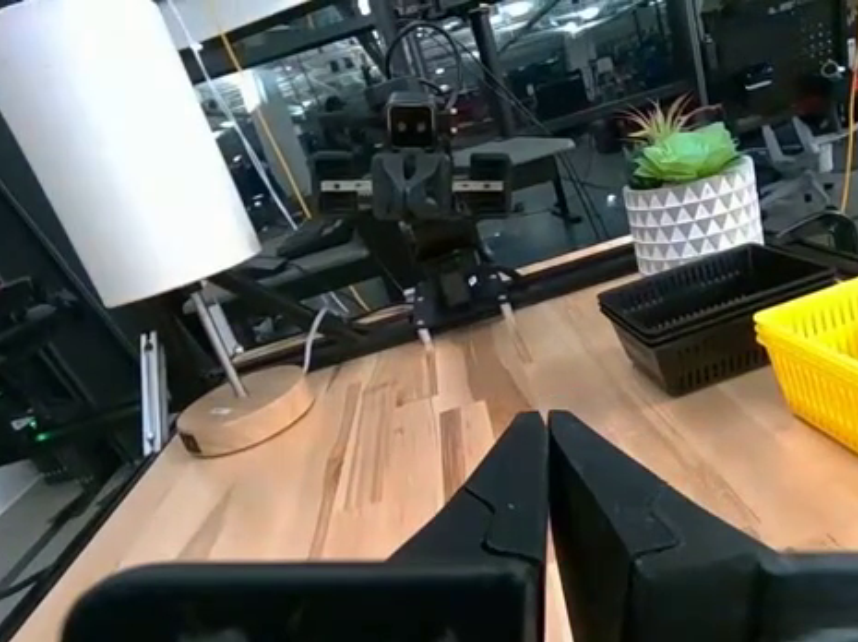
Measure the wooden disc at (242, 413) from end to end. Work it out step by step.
Physical size ≈ 13.6 cm
Edge pixels: (181, 437), (308, 388)
Size in pixels = √((308 - 181)² + (437 - 388)²) = 136 px
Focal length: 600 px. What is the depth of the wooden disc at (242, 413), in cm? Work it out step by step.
Distance from the camera = focal length · physical size / size in pixels = 600 · 13.6 / 136 = 60.0 cm
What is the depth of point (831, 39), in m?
2.309
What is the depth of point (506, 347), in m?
0.669
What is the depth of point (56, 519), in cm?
260.5
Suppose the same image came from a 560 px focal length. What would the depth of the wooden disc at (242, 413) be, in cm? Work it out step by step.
Distance from the camera = focal length · physical size / size in pixels = 560 · 13.6 / 136 = 56.0 cm
